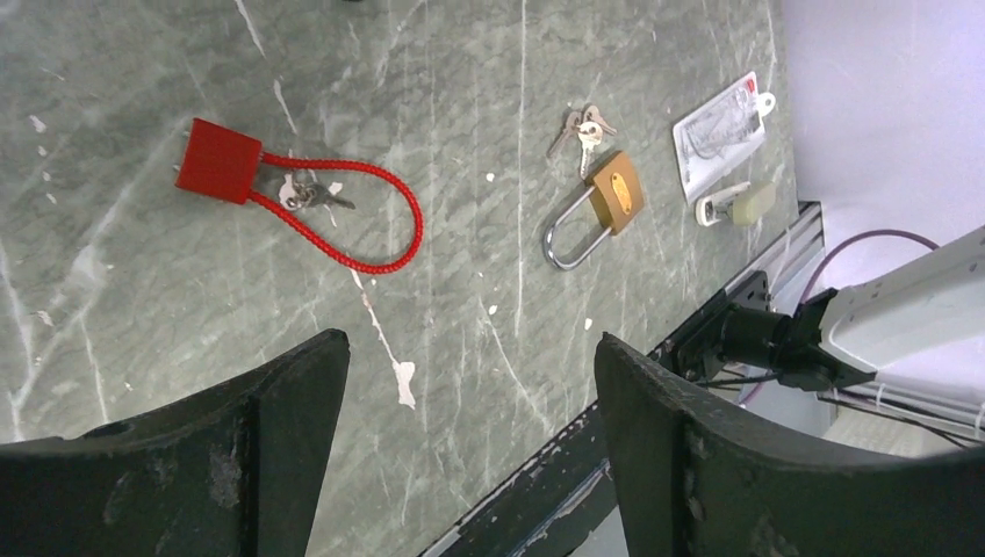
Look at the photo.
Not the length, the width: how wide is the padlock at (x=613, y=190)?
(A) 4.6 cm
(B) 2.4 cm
A
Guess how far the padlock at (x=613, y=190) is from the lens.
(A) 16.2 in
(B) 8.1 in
A
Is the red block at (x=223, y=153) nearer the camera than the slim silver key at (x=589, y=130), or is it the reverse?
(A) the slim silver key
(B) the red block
B
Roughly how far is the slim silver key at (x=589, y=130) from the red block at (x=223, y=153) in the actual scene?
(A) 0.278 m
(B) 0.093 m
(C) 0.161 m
A
